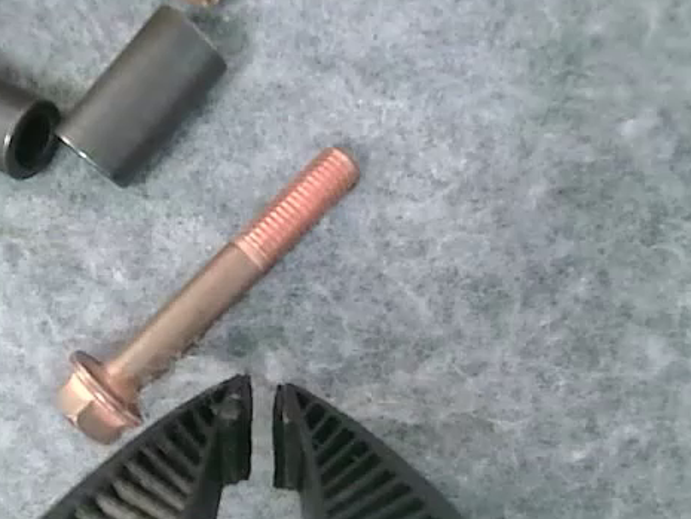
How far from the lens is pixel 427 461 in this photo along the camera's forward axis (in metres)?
0.133

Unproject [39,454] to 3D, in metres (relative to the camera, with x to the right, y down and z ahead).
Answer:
(-0.064, 0.040, 0.135)

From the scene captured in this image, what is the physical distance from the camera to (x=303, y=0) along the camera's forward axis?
15.1 centimetres

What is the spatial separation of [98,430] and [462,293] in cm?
7.6

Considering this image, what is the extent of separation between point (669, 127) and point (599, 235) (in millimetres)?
28

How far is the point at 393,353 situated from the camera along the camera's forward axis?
0.137m

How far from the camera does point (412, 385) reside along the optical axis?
0.136m

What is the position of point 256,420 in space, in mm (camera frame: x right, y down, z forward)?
(-18, 33, 136)

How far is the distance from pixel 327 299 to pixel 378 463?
0.043 m

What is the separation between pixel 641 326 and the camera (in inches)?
5.43

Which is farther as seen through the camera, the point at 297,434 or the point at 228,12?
the point at 228,12

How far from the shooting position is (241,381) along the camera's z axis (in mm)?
127

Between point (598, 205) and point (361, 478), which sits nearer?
point (361, 478)

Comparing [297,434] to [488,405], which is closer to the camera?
[297,434]

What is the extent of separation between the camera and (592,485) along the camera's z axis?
13.3 cm

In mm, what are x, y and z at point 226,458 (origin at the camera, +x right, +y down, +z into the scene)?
(-20, 34, 112)

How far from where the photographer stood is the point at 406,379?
13.6cm

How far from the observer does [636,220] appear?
0.142 m

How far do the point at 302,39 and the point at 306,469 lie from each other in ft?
0.305

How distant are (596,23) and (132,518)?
133mm

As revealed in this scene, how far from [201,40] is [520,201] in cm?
7.3
